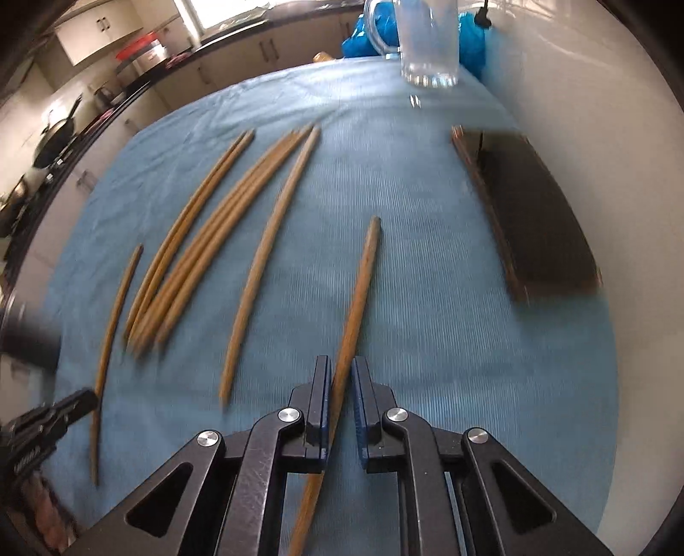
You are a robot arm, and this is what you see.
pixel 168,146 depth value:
12 inches.
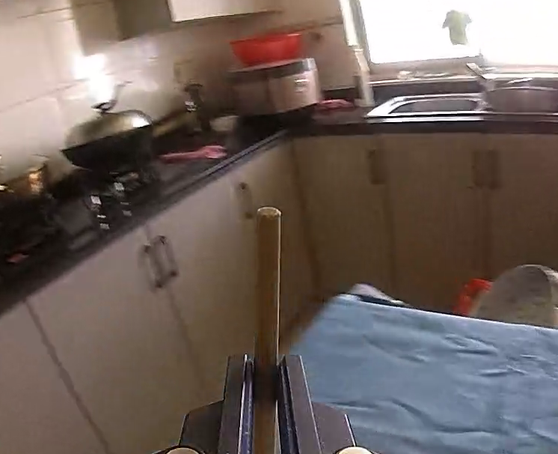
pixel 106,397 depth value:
42 inches.
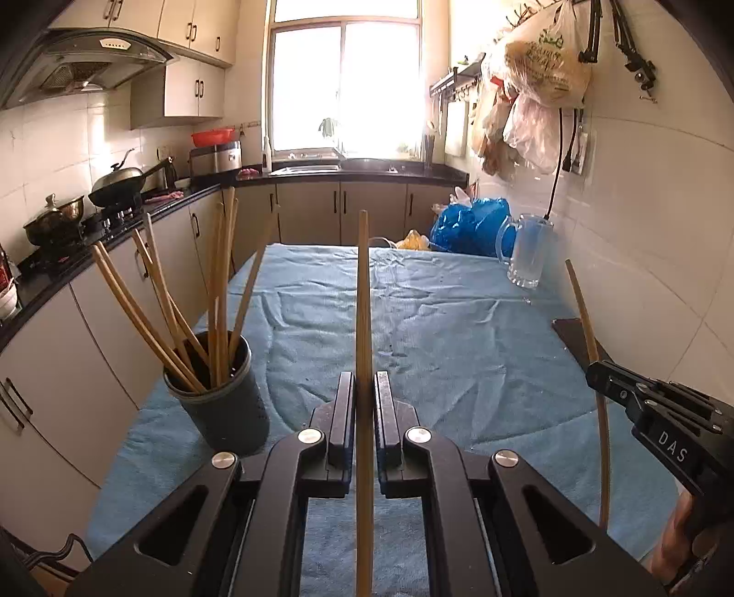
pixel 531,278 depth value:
22 inches.
